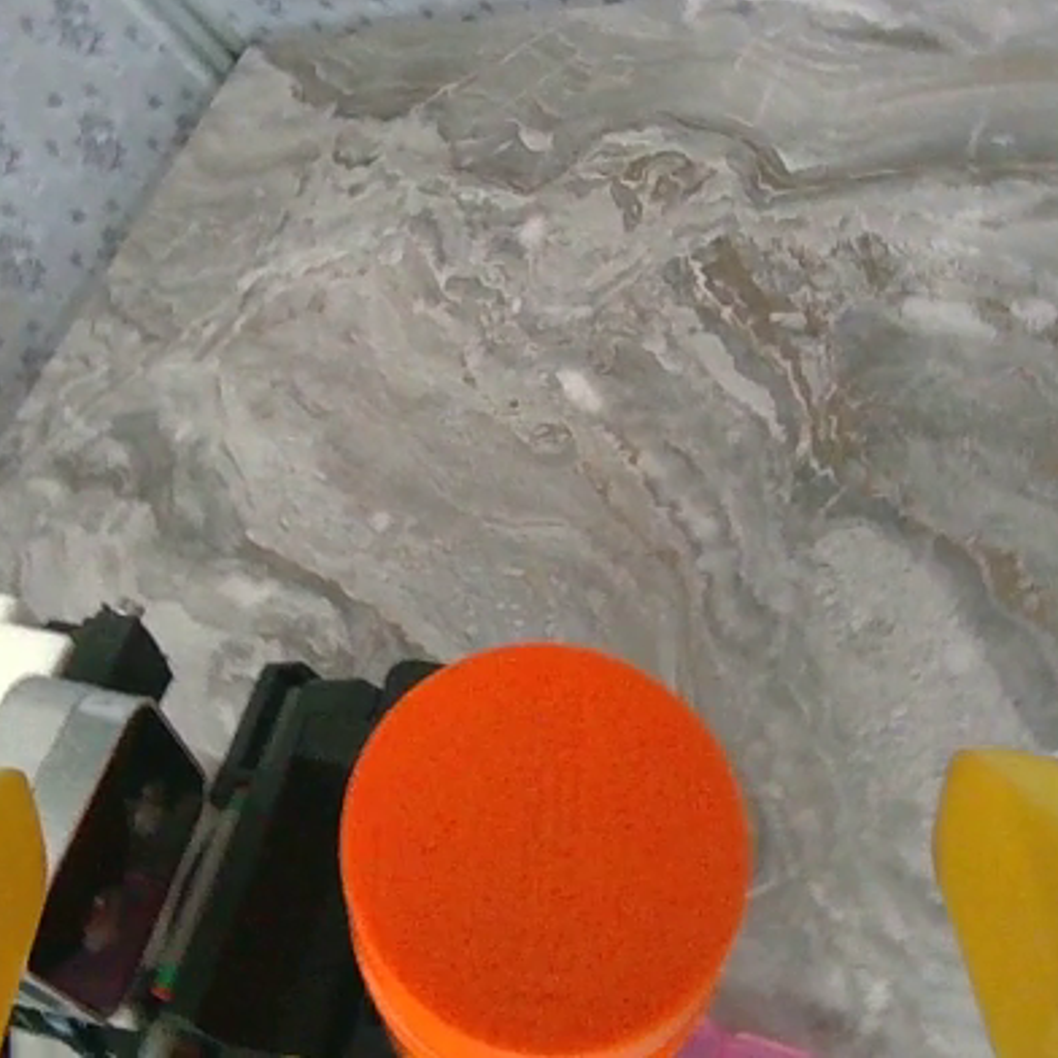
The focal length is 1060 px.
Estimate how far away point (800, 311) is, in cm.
44.5
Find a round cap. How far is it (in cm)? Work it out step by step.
Position in the image: (541, 827)
Edges: (341, 851), (748, 851)
Size in pixels = 748 - 341 = 407 px
Physical size: about 4.8 cm
Depth = focal length * physical size / size in pixels = 1060 * 4.8 / 407 = 12.5 cm
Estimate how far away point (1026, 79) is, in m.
0.445
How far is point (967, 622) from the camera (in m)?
0.349
